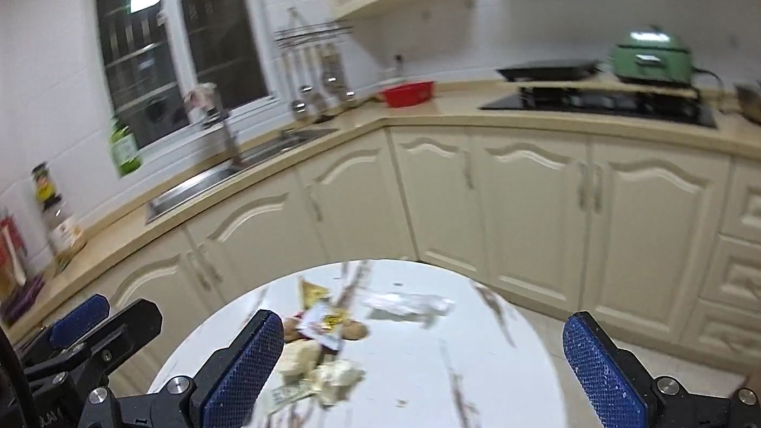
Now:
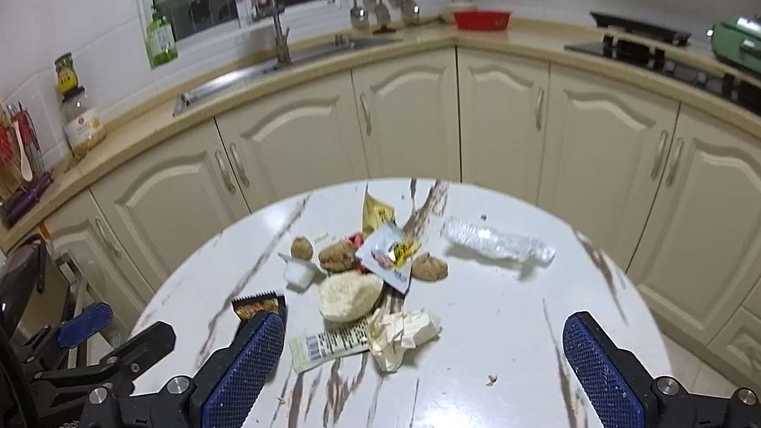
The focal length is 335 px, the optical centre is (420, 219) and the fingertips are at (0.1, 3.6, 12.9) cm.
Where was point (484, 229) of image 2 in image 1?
[393, 294]
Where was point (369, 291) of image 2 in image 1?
[310, 351]
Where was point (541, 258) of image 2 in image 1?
[439, 309]
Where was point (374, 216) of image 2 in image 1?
[311, 297]
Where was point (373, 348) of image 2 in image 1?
[314, 390]
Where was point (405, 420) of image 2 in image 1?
out of view
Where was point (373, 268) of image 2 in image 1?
[312, 335]
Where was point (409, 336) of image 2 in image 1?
[337, 377]
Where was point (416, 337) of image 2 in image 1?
[342, 378]
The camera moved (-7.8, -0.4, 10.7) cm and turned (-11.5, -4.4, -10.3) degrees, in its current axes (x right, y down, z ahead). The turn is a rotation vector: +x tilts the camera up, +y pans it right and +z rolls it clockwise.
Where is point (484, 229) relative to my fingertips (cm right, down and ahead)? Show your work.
Same point in image 1: (393, 294)
Lens distortion: small
Without the rotation = (393, 294) rotated by (11.5, 4.4, 10.3) degrees = (412, 222)
Shift in x = 412 - 484 = -72 px
Pixels from centre = 412 - 420 = -8 px
Depth = (focal length * move right - pixels from centre * move ahead) / shift = (335 * (-7.8) - (-8) * 10.7) / (-72) = (-2613 - (-85.6)) / (-72) = -2527.4 / (-72) = 35.1 cm
Right of the camera = (x - centre x) * depth / focal length = (484 - 420) * 35.1 / 335 = 6.7 cm
Down from the camera = (y - centre y) * depth / focal length = (229 - 219) * 35.1 / 335 = 1.0 cm
Offset = (right, down, depth) - fingertips = (6.7, 1.0, 35.1) - (0.1, 3.6, 12.9) = (6.6, -2.6, 22.2) cm
Would closing now pinch that exact spot? no
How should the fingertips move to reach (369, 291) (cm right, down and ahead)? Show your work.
Same point in image 1: (310, 351)
Lens distortion: too large to triangulate
Depth by eye ≈ 28.9 cm
Right of the camera ≈ -4.5 cm
Down from the camera ≈ 6.4 cm
Offset = (right, down, depth) - fingertips = (-4.5, 6.4, 28.9) - (0.1, 3.6, 12.9) = (-4.6, 2.8, 16.0) cm
Would closing now pinch that exact spot? no
